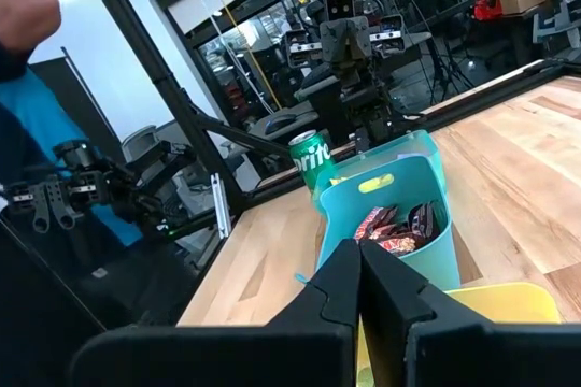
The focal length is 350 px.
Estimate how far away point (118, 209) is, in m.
0.792
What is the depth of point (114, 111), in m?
2.427
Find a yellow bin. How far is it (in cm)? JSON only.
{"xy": [516, 301], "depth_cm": 21.5}
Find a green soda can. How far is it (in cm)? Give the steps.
Pixel: (311, 154)
Opposite edges: (297, 167), (328, 149)
Size in the image = sqrt((328 - 297)**2 + (167 - 149)**2) = 36 px
Real size ~ 6.2 cm
Depth = focal length * real size / size in the image = 350 * 6.2 / 36 = 60.3 cm
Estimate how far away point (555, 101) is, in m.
0.585
